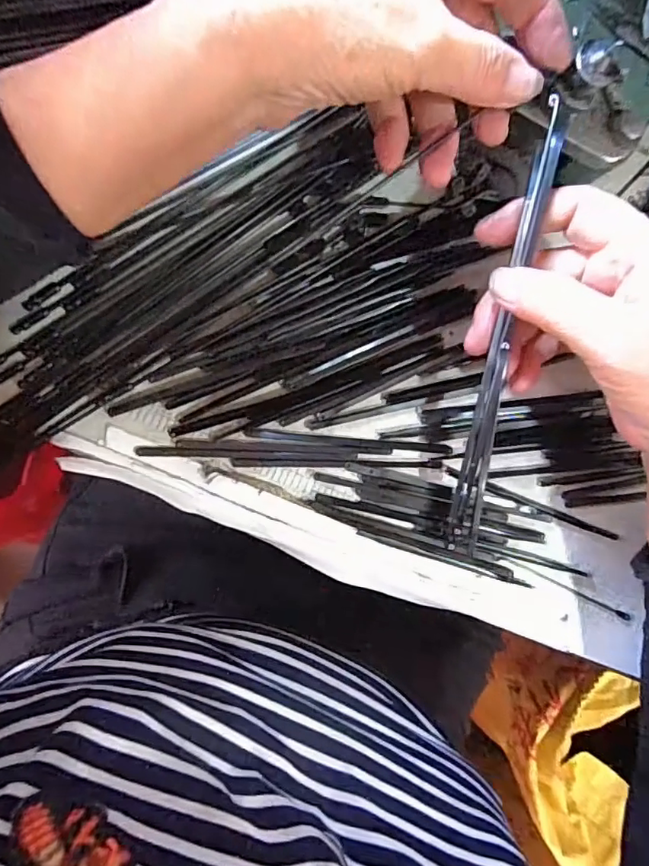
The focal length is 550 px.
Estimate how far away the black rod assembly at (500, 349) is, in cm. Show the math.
Edges: (556, 93), (459, 550)
True size ~ 19.9 cm
Size in pixels = sqrt((556 - 459)**2 + (550 - 93)**2) = 467 px
Distance = focal length * true size / size in pixels = 550 * 19.9 / 467 = 23.4 cm
